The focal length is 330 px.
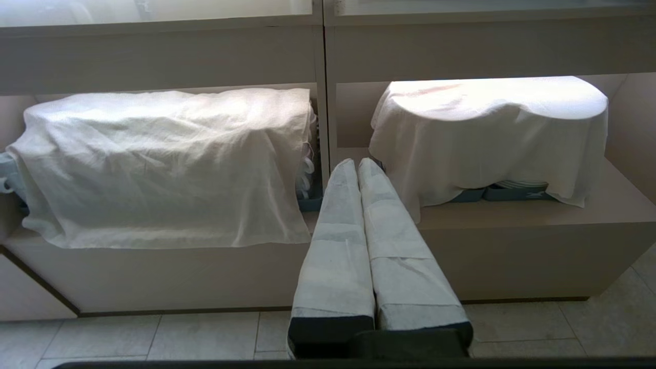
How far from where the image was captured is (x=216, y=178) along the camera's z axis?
0.798 meters

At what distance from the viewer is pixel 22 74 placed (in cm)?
52.8

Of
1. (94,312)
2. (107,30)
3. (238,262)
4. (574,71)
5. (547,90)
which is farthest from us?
(94,312)

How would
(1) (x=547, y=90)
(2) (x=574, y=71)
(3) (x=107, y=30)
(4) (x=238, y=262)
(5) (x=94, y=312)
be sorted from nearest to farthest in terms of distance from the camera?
(3) (x=107, y=30) < (2) (x=574, y=71) < (1) (x=547, y=90) < (4) (x=238, y=262) < (5) (x=94, y=312)

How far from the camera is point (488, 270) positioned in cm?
96.3

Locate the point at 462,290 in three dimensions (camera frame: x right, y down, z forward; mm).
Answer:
(415, 316, 1043)

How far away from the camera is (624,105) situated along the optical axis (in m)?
0.938

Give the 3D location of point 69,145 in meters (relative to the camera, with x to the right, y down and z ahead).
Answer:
(-0.634, -0.108, 0.806)

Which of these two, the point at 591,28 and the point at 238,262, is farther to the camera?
the point at 238,262

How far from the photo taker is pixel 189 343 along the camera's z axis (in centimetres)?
104.2

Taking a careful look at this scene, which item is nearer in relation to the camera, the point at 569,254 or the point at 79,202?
the point at 79,202

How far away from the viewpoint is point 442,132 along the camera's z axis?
29.45 inches

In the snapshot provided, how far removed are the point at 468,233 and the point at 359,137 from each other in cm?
42.6

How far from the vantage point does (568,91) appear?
783 mm

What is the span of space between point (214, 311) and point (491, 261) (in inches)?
34.36

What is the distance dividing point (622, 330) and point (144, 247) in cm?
142.7

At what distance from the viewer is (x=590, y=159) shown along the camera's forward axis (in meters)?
0.773

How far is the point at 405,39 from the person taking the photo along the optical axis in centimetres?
50.2

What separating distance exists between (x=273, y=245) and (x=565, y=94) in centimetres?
78.8

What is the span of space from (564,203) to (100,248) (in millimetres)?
1190

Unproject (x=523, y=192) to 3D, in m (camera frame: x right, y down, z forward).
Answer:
(0.504, 0.008, 0.866)

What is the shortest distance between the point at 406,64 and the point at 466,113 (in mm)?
283

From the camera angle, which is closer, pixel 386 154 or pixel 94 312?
pixel 386 154
